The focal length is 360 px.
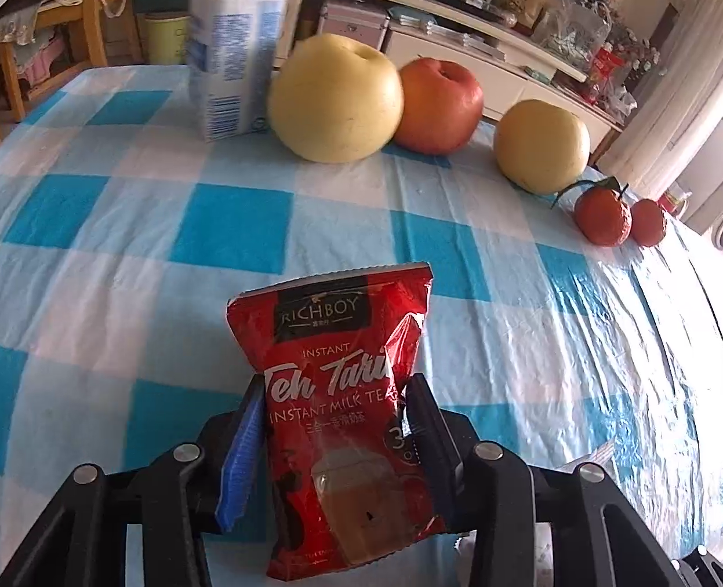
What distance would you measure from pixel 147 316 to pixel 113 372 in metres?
0.028

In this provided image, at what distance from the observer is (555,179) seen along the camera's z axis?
0.241 meters

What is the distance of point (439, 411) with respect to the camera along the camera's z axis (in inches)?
3.83

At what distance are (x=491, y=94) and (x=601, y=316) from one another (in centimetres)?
125.2

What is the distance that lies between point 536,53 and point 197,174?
4.563ft

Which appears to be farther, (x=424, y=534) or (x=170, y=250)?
(x=170, y=250)

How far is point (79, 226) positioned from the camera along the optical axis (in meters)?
0.140

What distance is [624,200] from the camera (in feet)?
0.782

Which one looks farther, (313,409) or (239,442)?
(313,409)

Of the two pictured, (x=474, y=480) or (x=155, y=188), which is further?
(x=155, y=188)

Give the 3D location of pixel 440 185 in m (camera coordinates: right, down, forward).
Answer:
(0.054, -0.073, 0.231)

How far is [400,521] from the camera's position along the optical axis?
9.6cm

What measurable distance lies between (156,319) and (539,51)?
146.9 centimetres

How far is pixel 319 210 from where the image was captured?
188 mm

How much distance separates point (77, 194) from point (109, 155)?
0.038 m

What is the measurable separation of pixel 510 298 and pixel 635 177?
5.619 ft

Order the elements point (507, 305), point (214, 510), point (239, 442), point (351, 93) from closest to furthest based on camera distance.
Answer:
point (214, 510) < point (239, 442) < point (351, 93) < point (507, 305)

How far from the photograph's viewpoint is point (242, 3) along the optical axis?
0.418ft

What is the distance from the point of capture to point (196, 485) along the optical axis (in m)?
0.067

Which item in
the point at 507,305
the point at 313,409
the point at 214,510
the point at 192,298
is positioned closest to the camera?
the point at 214,510

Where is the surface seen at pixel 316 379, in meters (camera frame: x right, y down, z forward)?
(-0.014, 0.028, 0.112)

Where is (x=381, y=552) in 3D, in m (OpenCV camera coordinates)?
(0.007, 0.080, 0.090)

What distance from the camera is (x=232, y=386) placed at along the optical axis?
12.6 cm
